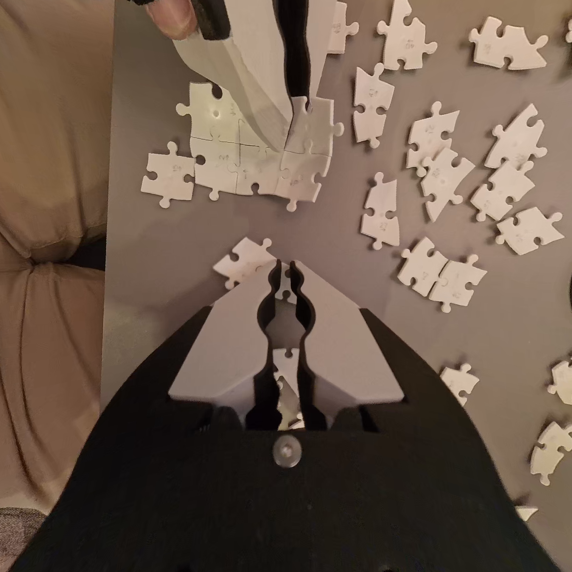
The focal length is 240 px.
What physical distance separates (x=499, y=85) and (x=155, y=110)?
210 mm

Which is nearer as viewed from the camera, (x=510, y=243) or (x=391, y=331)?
(x=391, y=331)

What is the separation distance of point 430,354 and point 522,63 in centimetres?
18.6

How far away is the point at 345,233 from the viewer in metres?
0.156

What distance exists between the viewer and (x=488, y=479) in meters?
0.049

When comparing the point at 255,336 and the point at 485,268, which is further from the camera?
the point at 485,268

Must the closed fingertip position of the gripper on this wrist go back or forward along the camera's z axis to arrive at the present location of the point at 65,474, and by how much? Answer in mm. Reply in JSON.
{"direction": "forward", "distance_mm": 66}

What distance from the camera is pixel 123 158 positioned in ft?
0.487

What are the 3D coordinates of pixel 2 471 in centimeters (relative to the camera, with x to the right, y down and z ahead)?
(-23.9, 15.6, 20.2)

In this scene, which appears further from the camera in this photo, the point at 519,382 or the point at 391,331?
the point at 519,382

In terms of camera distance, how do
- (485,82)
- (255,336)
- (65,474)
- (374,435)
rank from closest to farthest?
(374,435) < (255,336) < (485,82) < (65,474)

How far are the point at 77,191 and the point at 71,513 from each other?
27.2cm

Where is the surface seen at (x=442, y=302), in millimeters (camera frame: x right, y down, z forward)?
(104, 11, 159)

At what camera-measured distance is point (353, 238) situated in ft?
0.513

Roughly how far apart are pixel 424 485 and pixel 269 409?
13.7 centimetres

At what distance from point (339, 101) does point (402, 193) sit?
0.225 feet

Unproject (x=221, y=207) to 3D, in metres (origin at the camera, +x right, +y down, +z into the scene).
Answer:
(-0.041, -0.050, 0.153)

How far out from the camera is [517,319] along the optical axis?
163 mm

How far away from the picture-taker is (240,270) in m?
0.157

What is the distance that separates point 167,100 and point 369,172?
5.17 inches

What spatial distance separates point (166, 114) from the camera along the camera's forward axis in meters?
0.146

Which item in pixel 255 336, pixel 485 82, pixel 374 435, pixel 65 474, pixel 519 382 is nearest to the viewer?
pixel 374 435

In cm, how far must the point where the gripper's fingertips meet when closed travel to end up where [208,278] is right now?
5.3

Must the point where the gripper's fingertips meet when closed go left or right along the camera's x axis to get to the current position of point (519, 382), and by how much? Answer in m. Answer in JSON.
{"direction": "right", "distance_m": 0.163}

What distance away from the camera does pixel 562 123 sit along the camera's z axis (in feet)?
0.491

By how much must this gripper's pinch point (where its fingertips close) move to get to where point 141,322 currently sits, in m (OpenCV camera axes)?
(-0.097, 0.039, 0.007)

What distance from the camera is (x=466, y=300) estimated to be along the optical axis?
0.523 ft
